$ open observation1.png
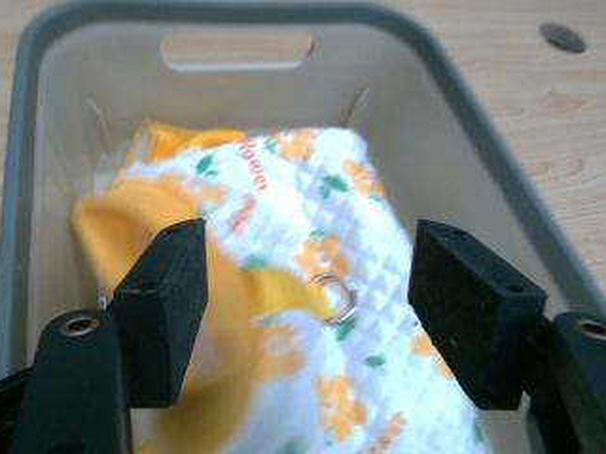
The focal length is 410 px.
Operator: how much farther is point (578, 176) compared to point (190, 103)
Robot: 92 mm
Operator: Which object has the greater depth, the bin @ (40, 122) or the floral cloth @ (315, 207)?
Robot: the floral cloth
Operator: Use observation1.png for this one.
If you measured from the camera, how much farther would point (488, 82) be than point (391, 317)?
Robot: 176 mm
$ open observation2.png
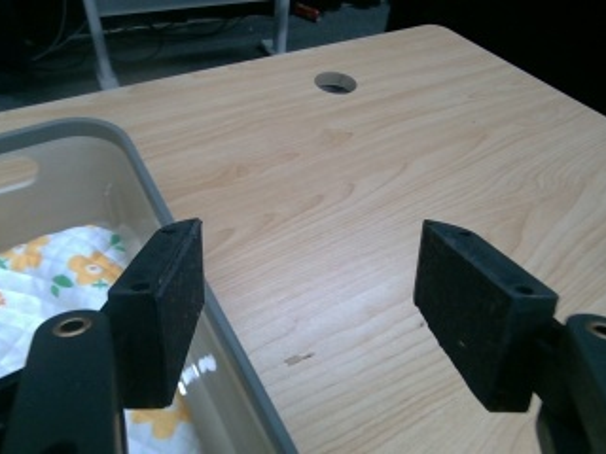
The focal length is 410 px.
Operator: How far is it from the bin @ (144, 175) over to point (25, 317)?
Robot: 103 mm
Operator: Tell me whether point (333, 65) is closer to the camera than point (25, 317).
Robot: nope
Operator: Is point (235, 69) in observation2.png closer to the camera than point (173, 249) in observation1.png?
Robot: nope
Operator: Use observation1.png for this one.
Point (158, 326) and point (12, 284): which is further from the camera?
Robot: point (12, 284)
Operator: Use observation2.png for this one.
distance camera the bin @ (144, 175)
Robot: 218 mm
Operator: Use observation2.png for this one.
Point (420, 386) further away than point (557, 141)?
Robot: nope
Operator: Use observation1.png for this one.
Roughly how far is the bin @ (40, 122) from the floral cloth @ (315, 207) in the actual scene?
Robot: 128 mm
